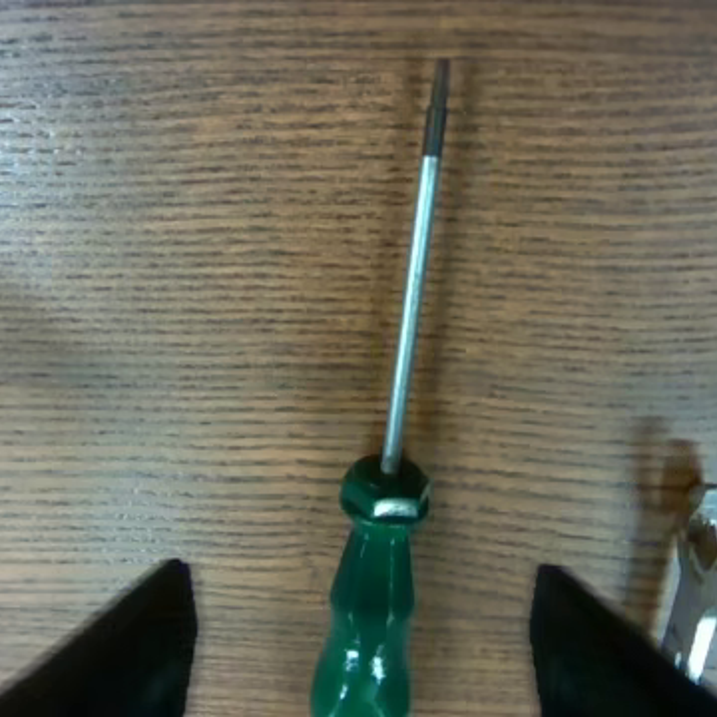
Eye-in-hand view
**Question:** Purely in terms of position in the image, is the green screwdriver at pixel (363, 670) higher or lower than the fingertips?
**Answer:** Lower.

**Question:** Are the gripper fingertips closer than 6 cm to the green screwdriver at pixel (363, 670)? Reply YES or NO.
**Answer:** YES.

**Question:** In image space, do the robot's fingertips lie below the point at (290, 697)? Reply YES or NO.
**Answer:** NO.

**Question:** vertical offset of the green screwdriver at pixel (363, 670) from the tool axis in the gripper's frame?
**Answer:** Down 2.6 cm.

